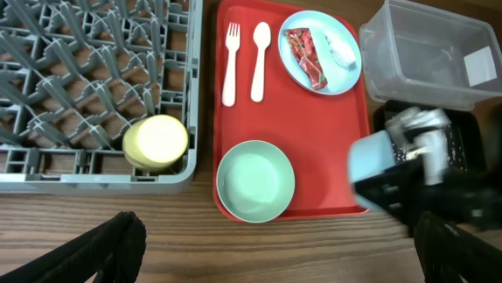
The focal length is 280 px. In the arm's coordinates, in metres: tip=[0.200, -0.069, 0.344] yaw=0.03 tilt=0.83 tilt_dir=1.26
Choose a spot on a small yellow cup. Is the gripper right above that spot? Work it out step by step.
Small yellow cup: pixel (156, 139)
Going straight down, the gripper lands at: (195, 218)
Offset right in the image: about -0.060 m
Offset up in the image: about 0.087 m
Image right, in the arm's axes = (cos(yaw), sin(yaw)) = (cos(0.03), sin(0.03)) = (1.000, 0.030)
Image up, in the arm's axes = (-sin(yaw), cos(yaw)) = (-0.030, 1.000)
Move = offset right * image right + offset up * image up = -0.060 * (1.000, 0.030) + 0.087 * (-0.030, 1.000) = (-0.063, 0.085) m
Goal = tip + move = (0.200, -0.069) + (-0.063, 0.085) = (0.137, 0.016) m
Length of the move = sqrt((-0.063)^2 + 0.085^2) = 0.106 m
Lined up (within 0.02 m)? 0.106 >= 0.02, so no
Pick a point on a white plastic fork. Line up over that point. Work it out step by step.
White plastic fork: pixel (229, 64)
Going straight down, the gripper lands at: (195, 218)
Offset right in the image: about 0.031 m
Offset up in the image: about 0.255 m
Image right, in the arm's axes = (cos(yaw), sin(yaw)) = (cos(0.03), sin(0.03)) = (1.000, 0.030)
Image up, in the arm's axes = (-sin(yaw), cos(yaw)) = (-0.030, 1.000)
Move = offset right * image right + offset up * image up = 0.031 * (1.000, 0.030) + 0.255 * (-0.030, 1.000) = (0.023, 0.256) m
Goal = tip + move = (0.200, -0.069) + (0.023, 0.256) = (0.223, 0.187) m
Length of the move = sqrt(0.023^2 + 0.256^2) = 0.257 m
Lined up before the move (within 0.02 m)? 0.257 >= 0.02, so no
